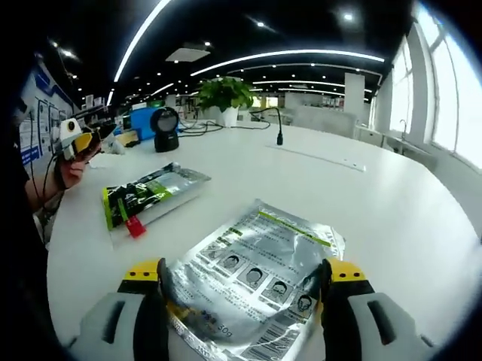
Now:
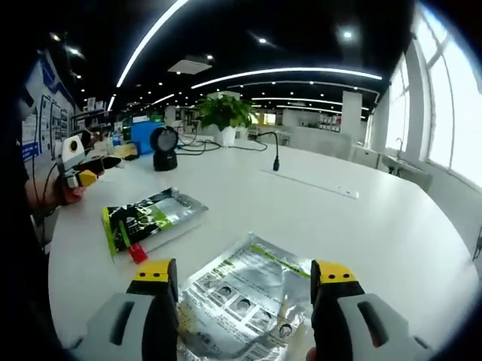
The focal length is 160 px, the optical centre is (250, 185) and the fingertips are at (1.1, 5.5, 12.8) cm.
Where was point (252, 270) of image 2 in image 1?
[261, 236]
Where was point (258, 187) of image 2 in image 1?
[263, 159]
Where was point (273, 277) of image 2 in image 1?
[285, 243]
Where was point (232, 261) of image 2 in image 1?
[238, 228]
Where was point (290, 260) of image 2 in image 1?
[302, 225]
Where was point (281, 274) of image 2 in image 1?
[293, 239]
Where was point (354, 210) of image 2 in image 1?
[361, 182]
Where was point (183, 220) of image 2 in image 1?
[184, 190]
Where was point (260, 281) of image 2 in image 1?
[271, 248]
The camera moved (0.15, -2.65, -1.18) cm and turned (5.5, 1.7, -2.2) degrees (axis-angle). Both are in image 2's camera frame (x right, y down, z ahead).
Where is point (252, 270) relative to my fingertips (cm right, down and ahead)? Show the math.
In image 1: (261, 236)
Lens distortion: too large to triangulate
Depth by eye ~ 14.7 cm
Right of the camera ~ 0.2 cm
Down from the camera ~ 8.6 cm
Offset = (right, down, depth) - fingertips = (0.2, 8.6, 14.7) - (1.1, 5.5, 12.8) = (-0.9, 3.1, 1.9) cm
Between the fingers? no
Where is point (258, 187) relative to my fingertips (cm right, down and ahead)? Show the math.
In image 1: (263, 159)
Lens distortion: small
With the camera's turn undone = (263, 159) rotated by (-5.5, -1.7, 2.2) degrees = (259, 175)
Parallax in y = 175 - 187 = -12 px
Pixels from centre = 175 - 185 = -10 px
Depth = (focal length * move down - pixels from centre * move ahead) / parallax = (160 * (-2.65) - (-10) * (-1.18)) / (-12) = (-424 - 11.8) / (-12) = -435.8 / (-12) = 36.3 cm
Right of the camera = (x - centre x) * depth / focal length = (258 - 250) * 36.3 / 160 = 1.8 cm
Down from the camera = (y - centre y) * depth / focal length = (187 - 185) * 36.3 / 160 = 0.5 cm
Offset = (right, down, depth) - fingertips = (1.8, 0.5, 36.3) - (1.1, 5.5, 12.8) = (0.7, -5.0, 23.5) cm
Between the fingers? no
